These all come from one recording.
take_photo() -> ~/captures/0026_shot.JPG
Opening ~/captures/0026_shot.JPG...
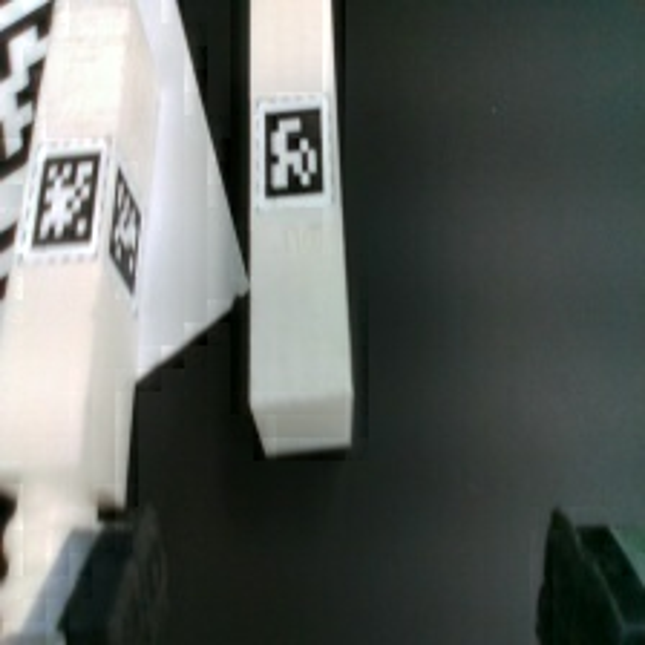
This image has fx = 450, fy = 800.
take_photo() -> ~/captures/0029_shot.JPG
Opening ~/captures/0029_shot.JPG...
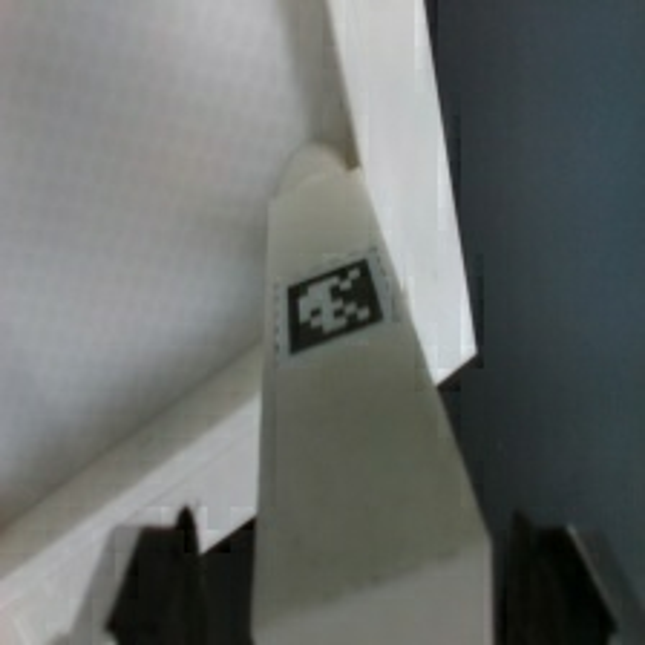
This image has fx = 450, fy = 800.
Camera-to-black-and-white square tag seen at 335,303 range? 107mm
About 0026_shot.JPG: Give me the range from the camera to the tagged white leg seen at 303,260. 146mm
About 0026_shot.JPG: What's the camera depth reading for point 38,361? 137mm
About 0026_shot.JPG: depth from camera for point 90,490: 139mm
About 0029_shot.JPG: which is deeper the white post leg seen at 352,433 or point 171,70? point 171,70
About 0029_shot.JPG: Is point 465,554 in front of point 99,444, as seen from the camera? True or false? true
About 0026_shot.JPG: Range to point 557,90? 196mm
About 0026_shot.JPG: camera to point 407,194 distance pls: 185mm
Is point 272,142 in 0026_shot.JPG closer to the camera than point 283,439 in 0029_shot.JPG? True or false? false
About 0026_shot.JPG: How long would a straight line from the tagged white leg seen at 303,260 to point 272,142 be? 29mm
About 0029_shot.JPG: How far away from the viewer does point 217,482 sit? 177mm
